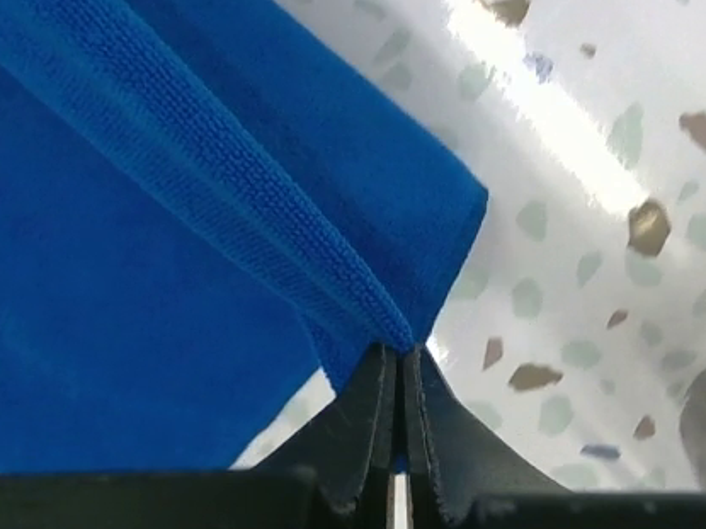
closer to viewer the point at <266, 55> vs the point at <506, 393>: point at <266, 55>
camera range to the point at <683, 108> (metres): 0.217
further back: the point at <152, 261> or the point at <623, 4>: point at <152, 261>
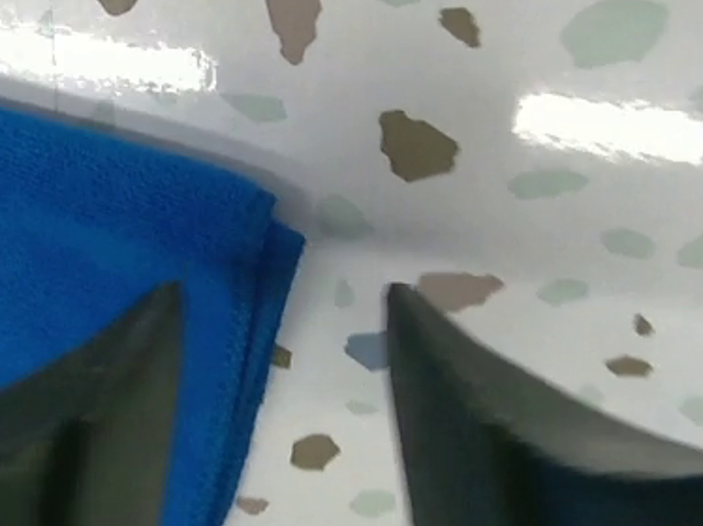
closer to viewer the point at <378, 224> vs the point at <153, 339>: point at <153, 339>
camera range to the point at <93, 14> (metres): 0.158
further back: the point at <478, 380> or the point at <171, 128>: point at <171, 128>
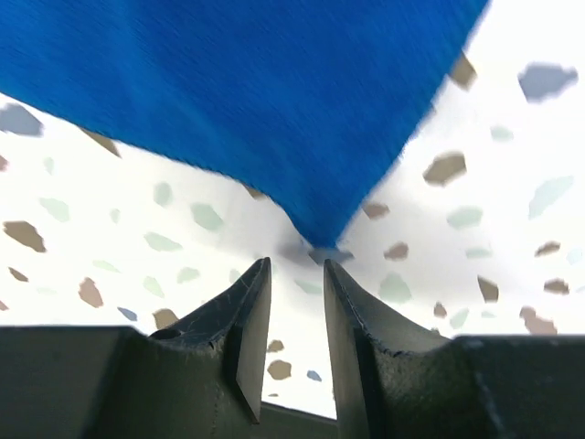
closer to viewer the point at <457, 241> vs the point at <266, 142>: point at <266, 142>
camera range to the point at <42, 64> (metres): 0.118
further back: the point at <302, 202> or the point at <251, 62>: point at <302, 202>
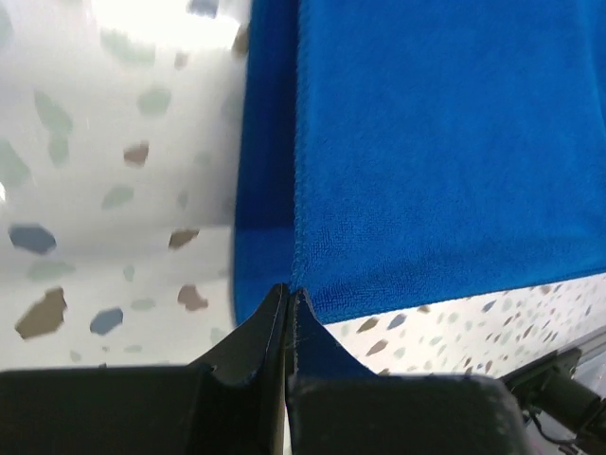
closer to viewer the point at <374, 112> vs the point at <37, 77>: point at <37, 77>
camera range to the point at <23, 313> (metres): 0.156
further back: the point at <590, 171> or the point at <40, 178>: point at <590, 171>
